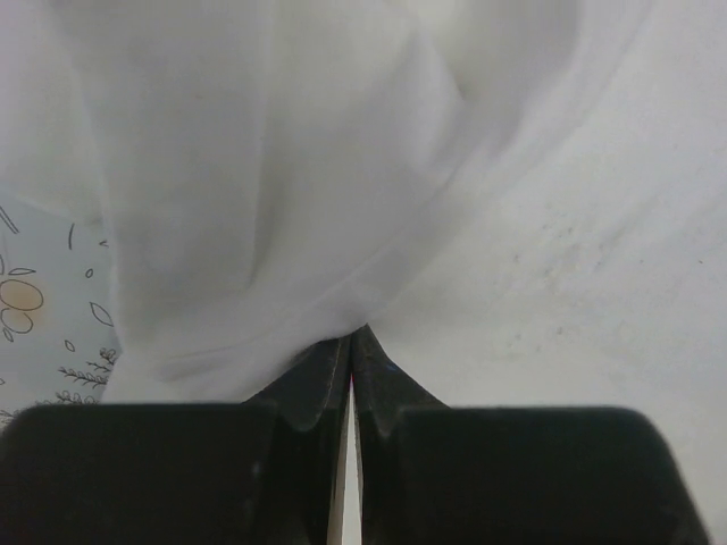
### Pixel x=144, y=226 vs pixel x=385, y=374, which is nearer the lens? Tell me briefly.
Pixel x=385, y=374 is nearer the lens.

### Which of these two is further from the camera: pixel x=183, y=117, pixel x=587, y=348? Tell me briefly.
That's pixel x=587, y=348.

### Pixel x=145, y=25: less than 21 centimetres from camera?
Yes

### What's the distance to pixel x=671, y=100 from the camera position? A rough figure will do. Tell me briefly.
The camera is 12 centimetres from pixel x=671, y=100.

